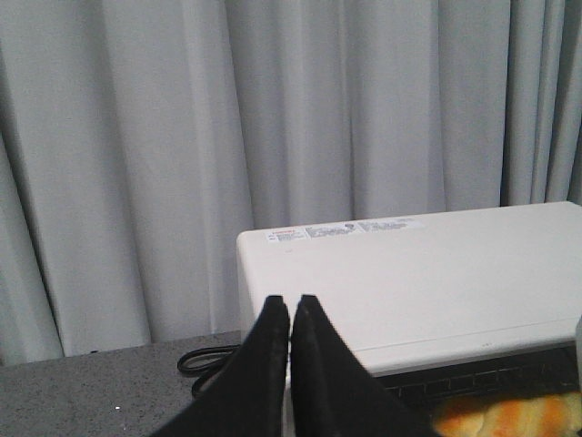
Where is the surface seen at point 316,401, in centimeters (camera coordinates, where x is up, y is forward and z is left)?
(-3.0, 6.8, -0.4)

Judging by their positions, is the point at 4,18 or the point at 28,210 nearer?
the point at 4,18

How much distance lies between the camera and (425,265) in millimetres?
349

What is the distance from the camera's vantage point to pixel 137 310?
1.884 ft

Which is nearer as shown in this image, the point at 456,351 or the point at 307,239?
the point at 456,351

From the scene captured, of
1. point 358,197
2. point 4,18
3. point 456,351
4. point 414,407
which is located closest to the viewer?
point 456,351

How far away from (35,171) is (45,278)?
134mm

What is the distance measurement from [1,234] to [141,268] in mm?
157

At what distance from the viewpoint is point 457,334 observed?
262 mm

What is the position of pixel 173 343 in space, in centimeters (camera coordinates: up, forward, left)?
(-18.7, 58.8, 15.4)

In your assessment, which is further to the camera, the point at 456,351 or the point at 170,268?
the point at 170,268

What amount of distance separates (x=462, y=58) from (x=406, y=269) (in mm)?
394

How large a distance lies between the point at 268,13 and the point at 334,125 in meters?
0.16

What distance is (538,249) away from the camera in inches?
14.60

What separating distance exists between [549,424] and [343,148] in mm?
392

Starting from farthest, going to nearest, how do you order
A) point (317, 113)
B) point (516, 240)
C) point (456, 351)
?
point (317, 113) → point (516, 240) → point (456, 351)

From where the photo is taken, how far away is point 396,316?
28.0 cm

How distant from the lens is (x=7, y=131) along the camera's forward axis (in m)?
0.49

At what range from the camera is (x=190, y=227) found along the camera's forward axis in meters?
0.57

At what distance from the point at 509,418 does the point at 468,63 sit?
464mm

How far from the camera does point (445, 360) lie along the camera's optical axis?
245 millimetres

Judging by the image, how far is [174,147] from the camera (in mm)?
536

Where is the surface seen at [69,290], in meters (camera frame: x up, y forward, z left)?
(-0.109, 0.543, 0.267)
